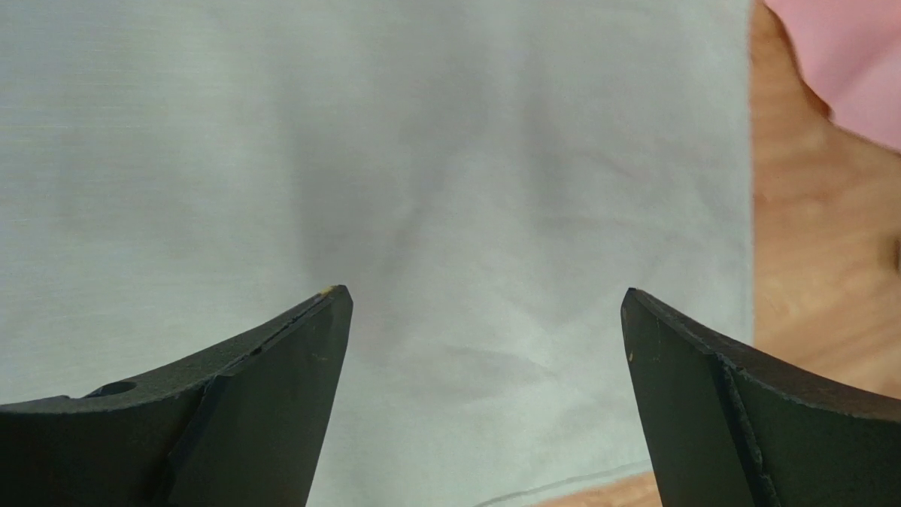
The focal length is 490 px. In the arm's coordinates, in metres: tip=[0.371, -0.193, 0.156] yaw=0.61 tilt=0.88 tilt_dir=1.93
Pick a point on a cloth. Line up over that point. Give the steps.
Cloth: at (442, 137)
Going straight down, the gripper lands at: (418, 264)
Gap right in the picture ≈ 0.013 m
Gap up in the picture ≈ 0.074 m
Picture right, in the arm's axes = (cos(yaw), sin(yaw)) = (cos(0.61), sin(0.61)) = (0.820, 0.573)
Picture up, in the arm's axes = (-sin(yaw), cos(yaw)) = (-0.573, 0.820)
Move = gap right × picture right + gap up × picture up = 0.013 × (0.820, 0.573) + 0.074 × (-0.573, 0.820) = (-0.032, 0.068) m
Target = tip + move = (0.371, -0.193) + (-0.032, 0.068) = (0.339, -0.125) m
Length of the move = √((-0.032)² + 0.068²) = 0.075 m
Lined up before moving (within 0.02 m)? 0.075 ≥ 0.02, so no
